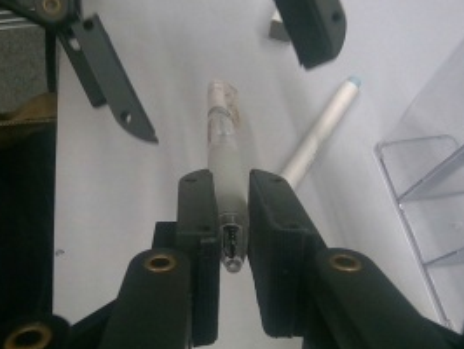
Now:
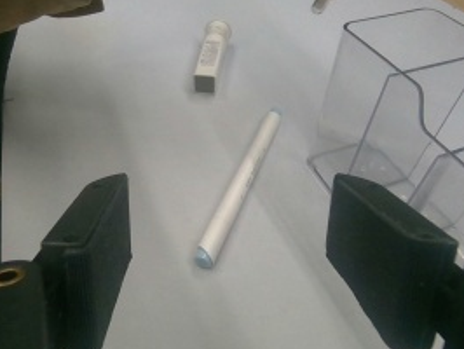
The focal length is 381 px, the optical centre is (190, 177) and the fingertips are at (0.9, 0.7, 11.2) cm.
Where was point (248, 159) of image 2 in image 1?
[313, 137]
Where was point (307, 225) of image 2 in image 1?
[358, 223]
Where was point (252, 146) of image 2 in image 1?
[320, 121]
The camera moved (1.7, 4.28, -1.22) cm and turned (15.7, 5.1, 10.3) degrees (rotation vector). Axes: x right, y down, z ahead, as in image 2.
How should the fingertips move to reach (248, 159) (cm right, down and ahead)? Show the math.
In image 1: (313, 137)
Lens distortion: small
Corrected for the turn = (313, 137) rotated by (-15.7, -5.1, -10.3) degrees = (277, 223)
Shift in y = 223 - 159 = 64 px
Pixels from centre = 223 - 177 = 46 px
Depth = (focal length * move down - pixels from centre * move ahead) / shift = (381 * 4.28 - 46 * (-1.22)) / 64 = (1630.68 - (-56.12)) / 64 = 1686.8 / 64 = 26.4 cm
Right of the camera = (x - centre x) * depth / focal length = (248 - 190) * 26.4 / 381 = 4.0 cm
Down from the camera = (y - centre y) * depth / focal length = (159 - 177) * 26.4 / 381 = -1.2 cm
From the fingertips = (right, down, depth) - fingertips = (4.0, -1.2, 26.4) - (0.9, 0.7, 11.2) = (3.1, -1.9, 15.2) cm
Between the fingers? no
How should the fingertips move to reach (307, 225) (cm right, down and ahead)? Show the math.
In image 1: (358, 223)
Lens distortion: small
Corrected for the turn = (358, 223) rotated by (-15.7, -5.1, -10.3) degrees = (343, 301)
Shift in y = 301 - 225 = 76 px
Pixels from centre = 301 - 177 = 124 px
Depth = (focal length * move down - pixels from centre * move ahead) / shift = (381 * 4.28 - 124 * (-1.22)) / 76 = (1630.68 - (-151.28)) / 76 = 1781.96 / 76 = 23.4 cm
Right of the camera = (x - centre x) * depth / focal length = (307 - 190) * 23.4 / 381 = 7.2 cm
Down from the camera = (y - centre y) * depth / focal length = (225 - 177) * 23.4 / 381 = 2.9 cm
From the fingertips = (right, down, depth) - fingertips = (7.2, 2.9, 23.4) - (0.9, 0.7, 11.2) = (6.3, 2.2, 12.2) cm
Between the fingers? no
